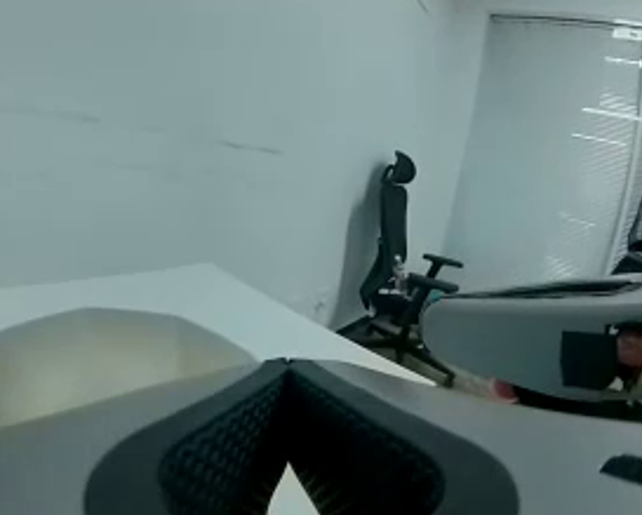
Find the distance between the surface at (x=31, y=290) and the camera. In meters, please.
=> 0.53
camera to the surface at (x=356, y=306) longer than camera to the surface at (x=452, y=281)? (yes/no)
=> no
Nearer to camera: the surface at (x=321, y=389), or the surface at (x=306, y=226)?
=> surface at (x=321, y=389)
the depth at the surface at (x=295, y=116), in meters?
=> 1.30
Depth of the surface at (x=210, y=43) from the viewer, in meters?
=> 0.89
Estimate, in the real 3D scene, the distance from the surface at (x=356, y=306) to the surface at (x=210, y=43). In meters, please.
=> 1.84
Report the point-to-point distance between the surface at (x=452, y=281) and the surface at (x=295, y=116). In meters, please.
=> 2.10
